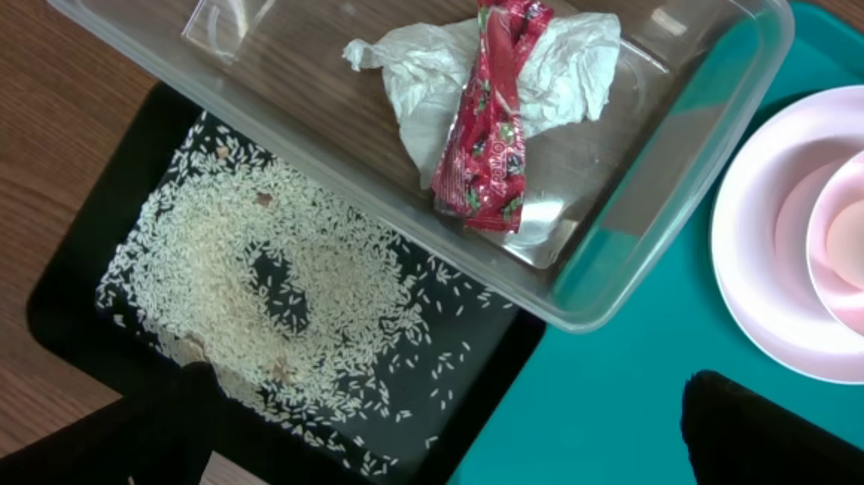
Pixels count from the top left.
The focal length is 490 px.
Is it a move to the right to line the TCP up with the black tray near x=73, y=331?
A: No
B: Yes
Answer: A
What do the fingertips have to move, sideways, up/down and forward/back, to reach the white napkin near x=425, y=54?
A: left: 1 inch, down: 1 inch, forward: 8 inches
B: left: 1 inch, up: 1 inch, forward: 8 inches
Answer: B
fingertips to the black tray, forward component along the gripper's axis only?
A: 7 inches
B: 5 inches
Answer: A
